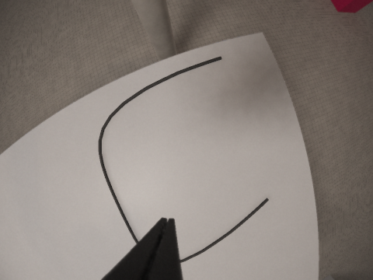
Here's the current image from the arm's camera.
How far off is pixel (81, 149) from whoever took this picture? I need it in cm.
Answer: 28.5
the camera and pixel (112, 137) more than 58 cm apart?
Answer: No.
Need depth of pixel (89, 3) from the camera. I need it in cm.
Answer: 92.2
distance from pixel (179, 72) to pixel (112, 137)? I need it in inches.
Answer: 5.8
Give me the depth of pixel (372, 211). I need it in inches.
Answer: 36.5
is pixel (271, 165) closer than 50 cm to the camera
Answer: Yes.
